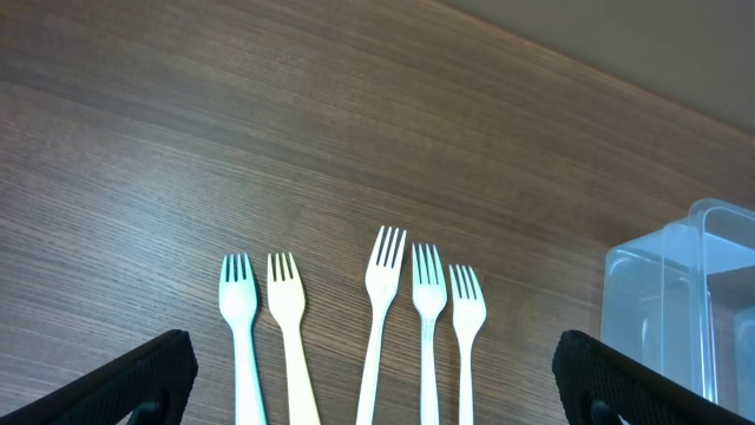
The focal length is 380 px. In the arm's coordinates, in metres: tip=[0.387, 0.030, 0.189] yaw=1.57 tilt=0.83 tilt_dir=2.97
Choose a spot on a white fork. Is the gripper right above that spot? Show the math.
White fork: at (383, 267)
Where the gripper would land: (324, 353)
Error right in the picture ≈ 0.044 m
Error up in the picture ≈ 0.065 m
Picture right, in the arm's axes = (cos(yaw), sin(yaw)) = (cos(1.57), sin(1.57)) = (0.001, 1.000)
Picture up, in the arm's axes = (-sin(yaw), cos(yaw)) = (-1.000, 0.001)
Move = error right * picture right + error up * picture up = 0.044 * (0.001, 1.000) + 0.065 * (-1.000, 0.001) = (-0.065, 0.044) m
Target = tip + move = (0.387, 0.030) + (-0.065, 0.044) = (0.322, 0.074) m
Distance to move = sqrt((-0.065)^2 + 0.044^2) = 0.078 m
Lined up (within 0.02 m)? 0.078 >= 0.02, so no
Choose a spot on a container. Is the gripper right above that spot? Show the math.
Container: at (680, 272)
Where the gripper would land: (324, 353)
Error right in the picture ≈ 0.245 m
Error up in the picture ≈ 0.056 m
Picture right, in the arm's axes = (cos(yaw), sin(yaw)) = (cos(1.57), sin(1.57)) = (0.001, 1.000)
Picture up, in the arm's axes = (-sin(yaw), cos(yaw)) = (-1.000, 0.001)
Move = error right * picture right + error up * picture up = 0.245 * (0.001, 1.000) + 0.056 * (-1.000, 0.001) = (-0.056, 0.245) m
Target = tip + move = (0.387, 0.030) + (-0.056, 0.245) = (0.331, 0.275) m
Distance to move = sqrt((-0.056)^2 + 0.245^2) = 0.251 m
Lined up (within 0.02 m)? 0.251 >= 0.02, so no
